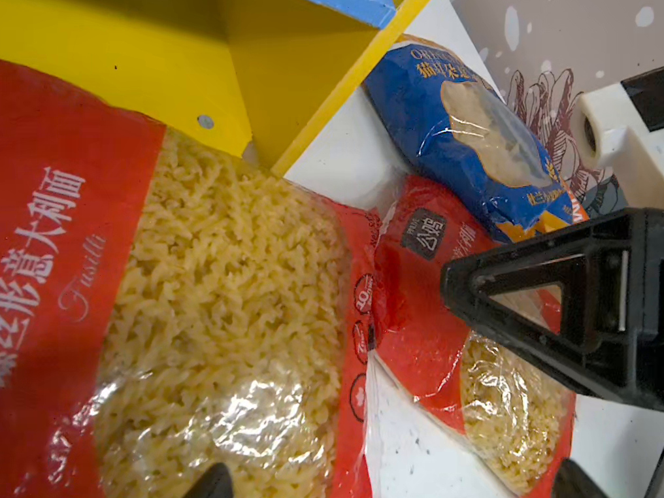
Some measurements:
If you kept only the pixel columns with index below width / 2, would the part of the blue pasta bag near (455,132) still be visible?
no

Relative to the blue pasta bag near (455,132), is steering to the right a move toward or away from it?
toward

